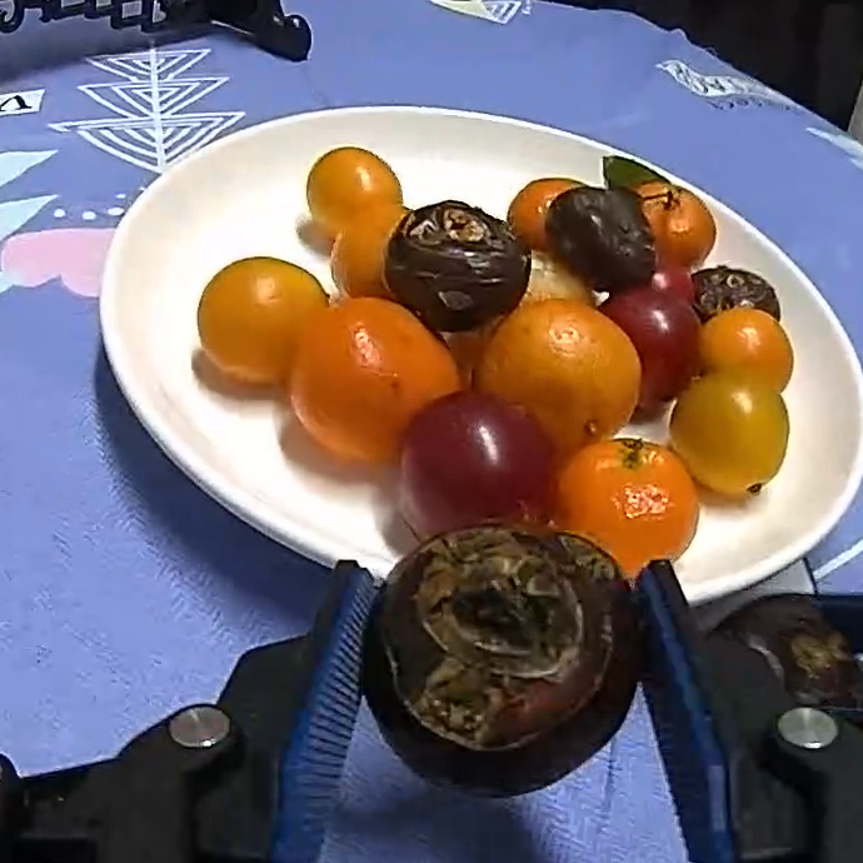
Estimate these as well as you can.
teleop here, will the dark passion fruit at [508, 644] fit between the pads at 1.1 in open? (yes/no)
=> No.
